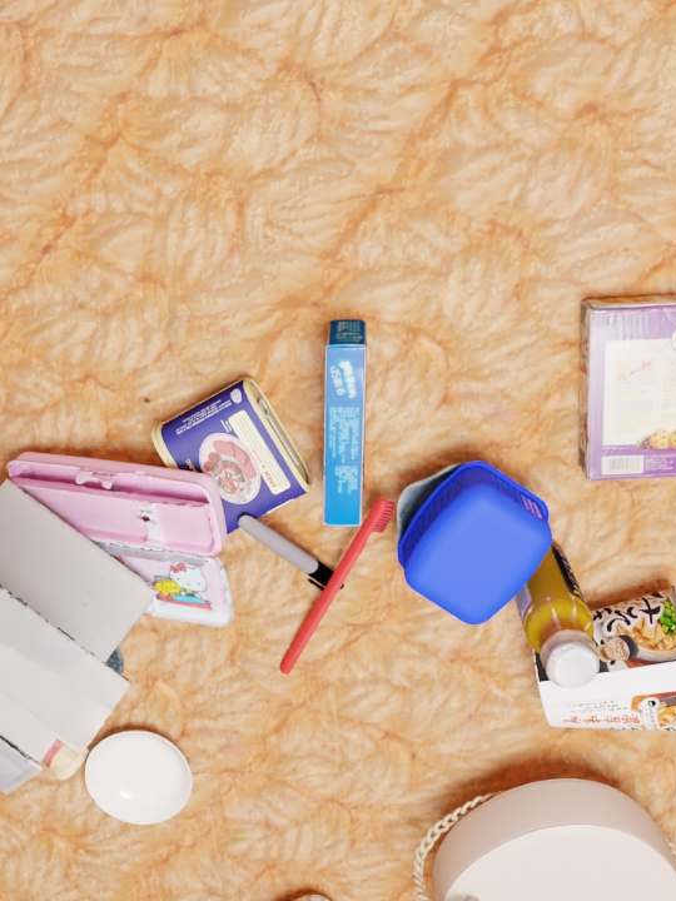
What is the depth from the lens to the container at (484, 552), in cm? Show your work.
Edges: (399, 497), (527, 583)
Real size parallel to the image plane ≈ 12.3 cm
Size in the image = √((527 − 399)² + (583 − 497)²) = 154 px
Focal length ≈ 1150 px
Distance from the camera = focal length × real size ÷ size in the image = 1150 × 12.3 ÷ 154 = 91.9 cm
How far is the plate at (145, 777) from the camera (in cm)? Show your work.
Edges: (83, 777), (193, 777)
Real size parallel to the image plane ≈ 10.6 cm
Size in the image = 193 − 83 = 110 px
Distance from the camera = focal length × real size ÷ size in the image = 1150 × 10.6 ÷ 110 = 110.8 cm
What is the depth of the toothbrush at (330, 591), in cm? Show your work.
Edges: (390, 501), (280, 666)
Real size parallel to the image plane ≈ 17.5 cm
Size in the image = √((390 − 280)² + (666 − 501)²) = 198 px
Distance from the camera = focal length × real size ÷ size in the image = 1150 × 17.5 ÷ 198 = 101.6 cm
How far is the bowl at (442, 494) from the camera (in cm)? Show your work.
Edges: (399, 560), (538, 500)
Real size parallel to the image plane ≈ 12.8 cm
Size in the image = √((538 − 399)² + (560 − 500)²) = 151 px
Distance from the camera = focal length × real size ÷ size in the image = 1150 × 12.8 ÷ 151 = 97.5 cm
